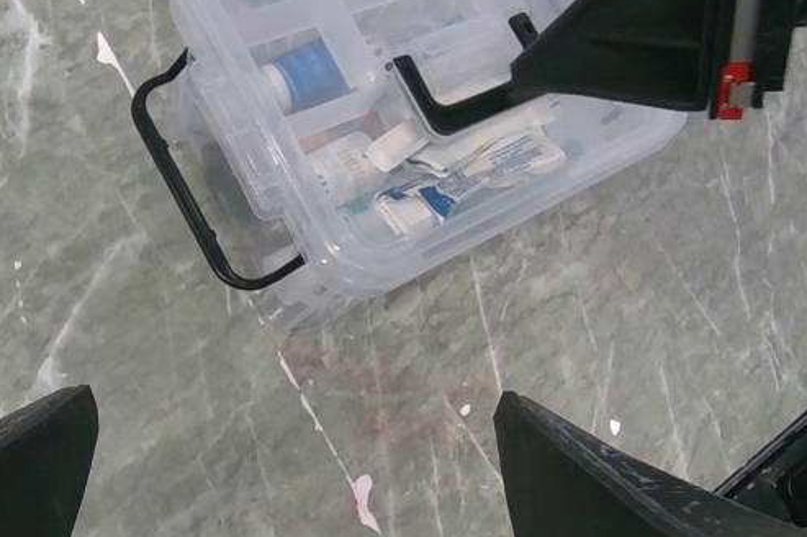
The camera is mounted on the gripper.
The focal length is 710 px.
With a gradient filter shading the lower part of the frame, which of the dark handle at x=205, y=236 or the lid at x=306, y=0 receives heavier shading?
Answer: the dark handle
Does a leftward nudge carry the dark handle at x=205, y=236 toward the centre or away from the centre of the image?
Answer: away from the centre
